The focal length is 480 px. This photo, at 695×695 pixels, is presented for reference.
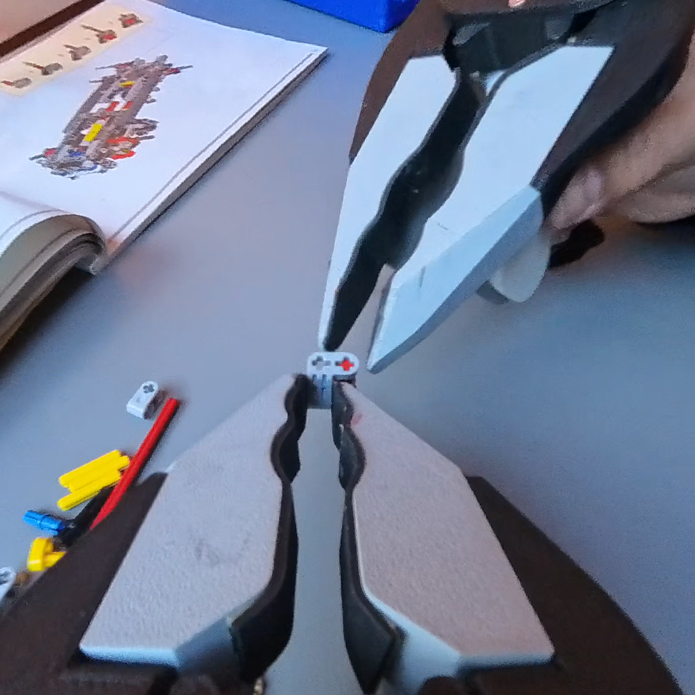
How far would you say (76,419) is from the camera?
19.1cm

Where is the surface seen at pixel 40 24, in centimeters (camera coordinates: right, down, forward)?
(-25.3, -25.6, 43.0)

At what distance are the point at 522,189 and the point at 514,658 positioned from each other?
0.12m

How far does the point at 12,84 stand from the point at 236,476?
0.39m

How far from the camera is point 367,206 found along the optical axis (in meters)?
0.16

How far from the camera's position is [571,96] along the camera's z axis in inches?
5.63

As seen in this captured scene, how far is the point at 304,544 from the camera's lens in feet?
0.54

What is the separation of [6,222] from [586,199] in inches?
8.93

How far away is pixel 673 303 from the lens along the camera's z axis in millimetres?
255

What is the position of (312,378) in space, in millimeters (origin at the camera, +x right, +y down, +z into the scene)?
(-11, 11, 144)

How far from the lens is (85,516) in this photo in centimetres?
15.9

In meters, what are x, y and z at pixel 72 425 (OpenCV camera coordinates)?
(-0.114, 0.033, 0.189)

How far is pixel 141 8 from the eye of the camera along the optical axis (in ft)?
1.43

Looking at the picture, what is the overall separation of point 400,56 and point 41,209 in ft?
0.54

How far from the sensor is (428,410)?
0.673 feet

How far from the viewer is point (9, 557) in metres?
0.15
